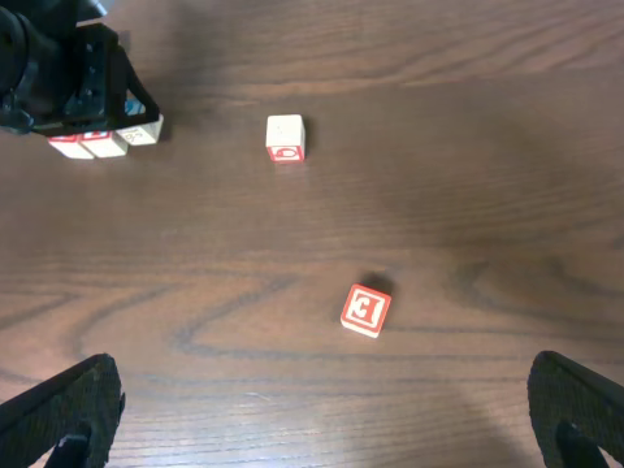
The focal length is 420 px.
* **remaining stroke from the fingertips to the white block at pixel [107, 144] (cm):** 31.7
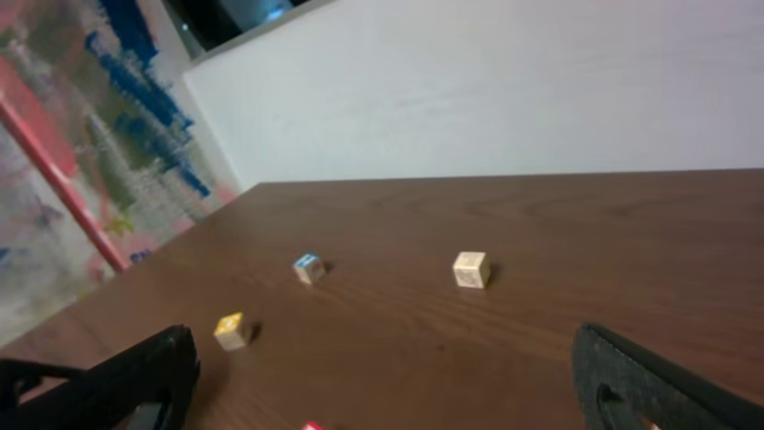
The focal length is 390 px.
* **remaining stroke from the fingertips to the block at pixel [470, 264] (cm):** 29.4
